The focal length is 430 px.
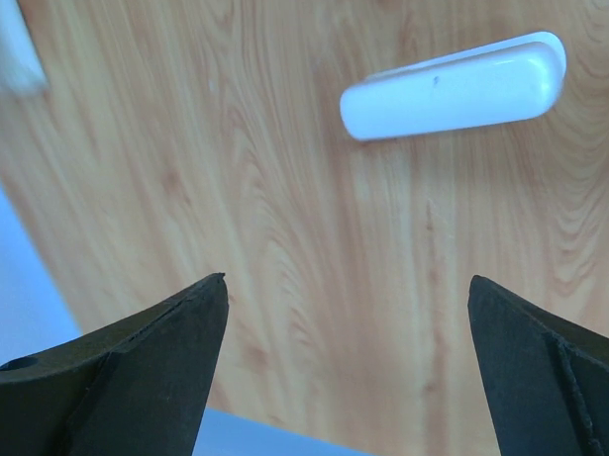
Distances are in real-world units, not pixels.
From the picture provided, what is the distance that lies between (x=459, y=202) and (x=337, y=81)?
103 mm

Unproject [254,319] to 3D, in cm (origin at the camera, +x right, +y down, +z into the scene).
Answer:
(-4.4, 8.3, 39.8)

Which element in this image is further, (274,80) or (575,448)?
(274,80)

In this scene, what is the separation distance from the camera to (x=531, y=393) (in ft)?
0.31

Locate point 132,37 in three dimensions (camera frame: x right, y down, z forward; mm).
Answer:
(-117, -132, 310)

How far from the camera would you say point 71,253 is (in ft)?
1.60

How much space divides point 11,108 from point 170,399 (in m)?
0.41

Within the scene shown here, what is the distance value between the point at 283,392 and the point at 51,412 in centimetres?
39.5

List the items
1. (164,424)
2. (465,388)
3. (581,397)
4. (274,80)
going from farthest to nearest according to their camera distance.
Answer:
(465,388)
(274,80)
(164,424)
(581,397)

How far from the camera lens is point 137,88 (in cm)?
33.1

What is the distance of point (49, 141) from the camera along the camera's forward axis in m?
0.41

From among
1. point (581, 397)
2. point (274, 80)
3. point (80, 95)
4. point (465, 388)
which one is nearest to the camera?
point (581, 397)

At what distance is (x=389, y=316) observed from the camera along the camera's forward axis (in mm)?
321

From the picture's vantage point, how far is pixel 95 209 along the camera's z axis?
42.8 centimetres

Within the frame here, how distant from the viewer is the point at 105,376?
7.7 centimetres

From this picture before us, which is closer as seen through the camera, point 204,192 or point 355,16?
point 355,16

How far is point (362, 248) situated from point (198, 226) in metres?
0.15

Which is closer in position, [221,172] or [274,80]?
[274,80]

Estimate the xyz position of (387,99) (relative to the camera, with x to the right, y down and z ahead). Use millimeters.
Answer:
(40, -61, 200)

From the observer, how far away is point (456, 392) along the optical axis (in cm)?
32.6

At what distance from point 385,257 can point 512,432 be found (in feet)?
0.64

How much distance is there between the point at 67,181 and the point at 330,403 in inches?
12.79

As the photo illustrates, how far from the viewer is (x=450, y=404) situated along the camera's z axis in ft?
1.10
